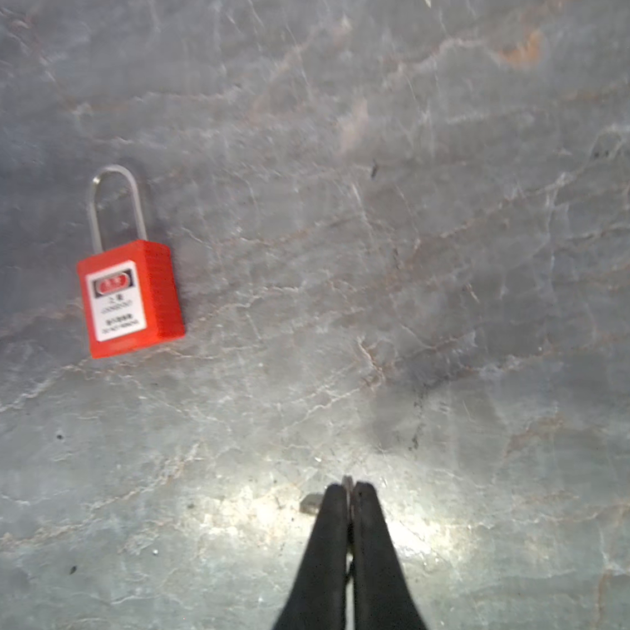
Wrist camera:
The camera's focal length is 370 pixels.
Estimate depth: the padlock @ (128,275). 7 inches
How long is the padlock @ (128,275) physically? 4 inches
